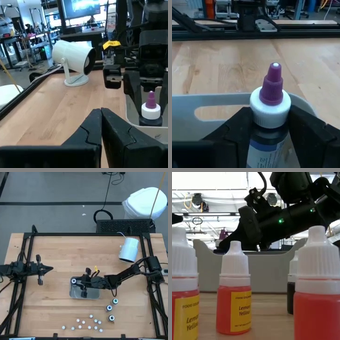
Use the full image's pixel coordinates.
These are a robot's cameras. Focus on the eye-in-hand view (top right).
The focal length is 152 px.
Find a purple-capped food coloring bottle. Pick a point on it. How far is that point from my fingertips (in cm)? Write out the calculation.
Where the fingertips would meet: at (269, 110), depth ~ 10.9 cm
Purple-capped food coloring bottle: at (269, 101), depth ~ 9.1 cm
Forward = object depth - fingertip depth = 9.1 - 10.9 = -1.8 cm
Right of the fingertips ~ -0.2 cm
Down from the fingertips ~ -0.9 cm
Total distance = sqrt(forward**2 + right**2 + down**2) = sqrt((-1.8)**2 + (-0.2)**2 + (-0.9)**2) = 2.0 cm
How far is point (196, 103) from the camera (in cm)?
12.8
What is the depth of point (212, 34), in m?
0.40
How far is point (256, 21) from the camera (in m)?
0.43
